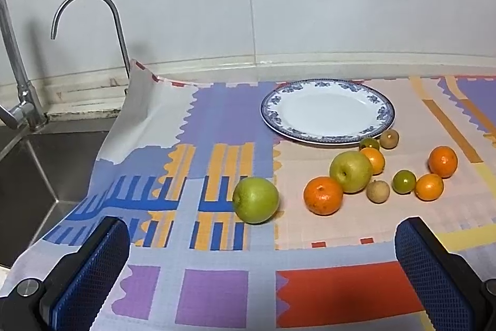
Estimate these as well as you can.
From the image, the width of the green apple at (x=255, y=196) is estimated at 5cm.
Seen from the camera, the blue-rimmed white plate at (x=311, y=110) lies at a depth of 53cm.
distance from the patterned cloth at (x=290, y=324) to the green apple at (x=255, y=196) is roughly 13cm
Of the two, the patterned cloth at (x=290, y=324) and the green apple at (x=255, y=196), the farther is the green apple.
